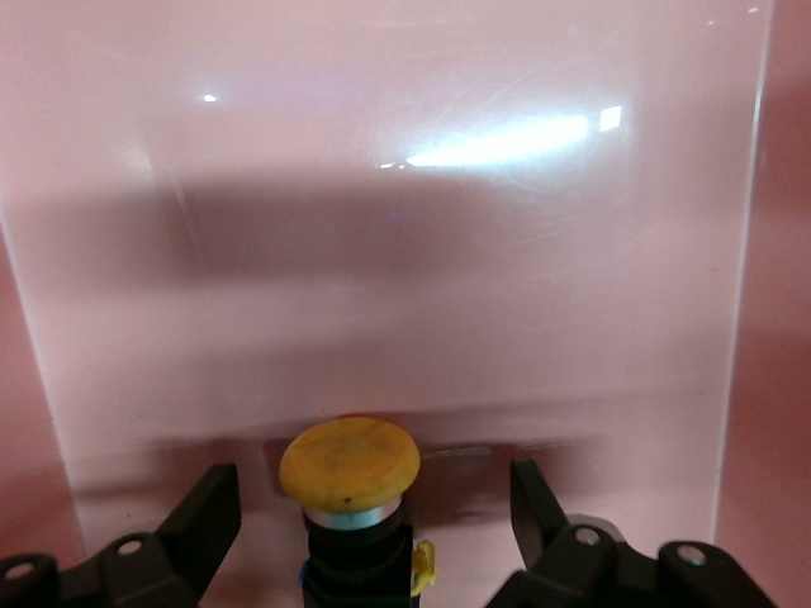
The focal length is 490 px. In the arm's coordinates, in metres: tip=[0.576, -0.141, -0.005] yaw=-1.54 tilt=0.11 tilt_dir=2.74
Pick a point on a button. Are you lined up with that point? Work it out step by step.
Button: pixel (349, 462)
Going straight down, the gripper lands at: (376, 484)
Gap right in the image ≈ -0.005 m
Gap up in the image ≈ 0.019 m
Image right, in the arm's axes = (cos(yaw), sin(yaw)) = (cos(-1.54), sin(-1.54)) = (0.031, -1.000)
Image up, in the arm's axes = (-sin(yaw), cos(yaw)) = (1.000, 0.031)
Move = gap right × image right + gap up × image up = -0.005 × (0.031, -1.000) + 0.019 × (1.000, 0.031) = (0.019, 0.006) m
Goal = tip + move = (0.576, -0.141) + (0.019, 0.006) = (0.595, -0.135) m
Distance to move = √(0.019² + 0.006²) = 0.01992 m
Lined up (within 0.02 m)? 0.01992 < 0.02, so yes
